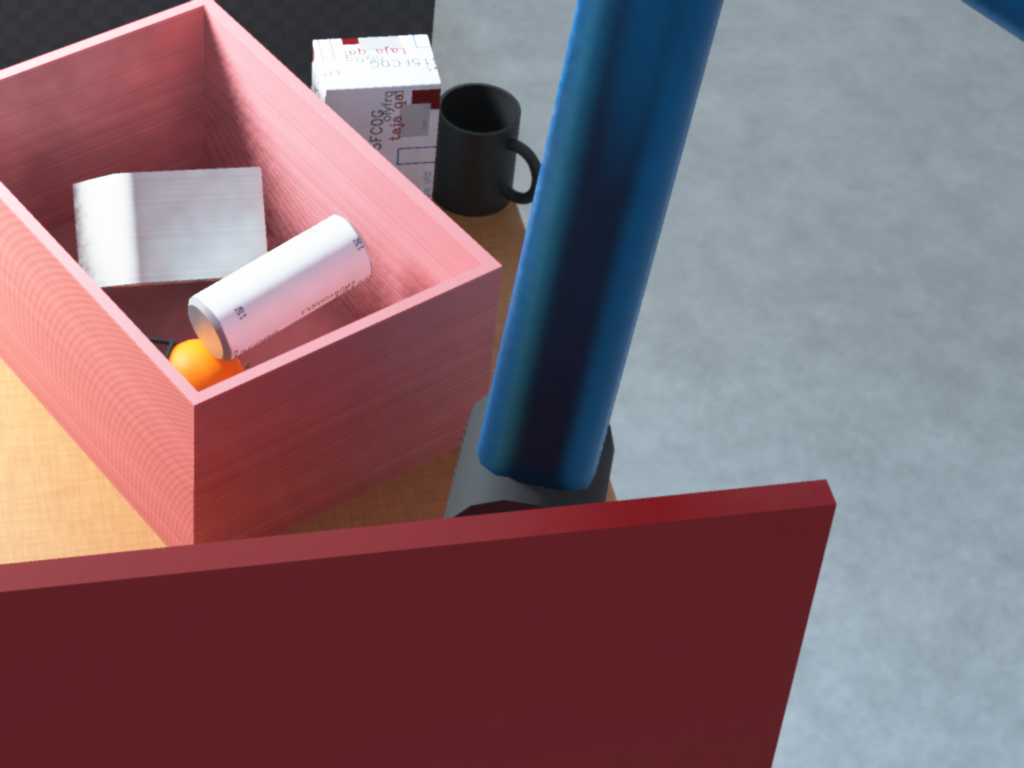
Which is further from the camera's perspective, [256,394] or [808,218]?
[808,218]

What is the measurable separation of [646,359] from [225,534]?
1.57 meters

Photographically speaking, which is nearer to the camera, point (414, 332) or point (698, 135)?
point (414, 332)

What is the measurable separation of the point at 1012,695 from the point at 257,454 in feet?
4.74

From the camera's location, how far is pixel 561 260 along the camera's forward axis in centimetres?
160.6

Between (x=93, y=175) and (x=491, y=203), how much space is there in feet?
1.06

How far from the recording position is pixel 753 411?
3.34 metres

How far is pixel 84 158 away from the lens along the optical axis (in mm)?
2106

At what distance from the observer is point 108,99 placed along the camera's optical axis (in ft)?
6.83

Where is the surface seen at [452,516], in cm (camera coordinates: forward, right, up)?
(174.5, -3.9, -8.7)

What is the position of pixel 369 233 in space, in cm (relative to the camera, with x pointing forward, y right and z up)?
(201.5, -10.8, 11.4)

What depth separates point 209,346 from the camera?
1.93 meters

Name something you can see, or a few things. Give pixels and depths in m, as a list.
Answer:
- bin (169, 225): 1.959 m

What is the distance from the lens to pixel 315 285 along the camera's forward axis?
6.339 feet

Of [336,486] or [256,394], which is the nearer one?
[256,394]

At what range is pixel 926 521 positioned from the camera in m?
3.23

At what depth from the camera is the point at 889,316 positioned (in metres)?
3.50

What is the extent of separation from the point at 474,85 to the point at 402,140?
0.11 meters
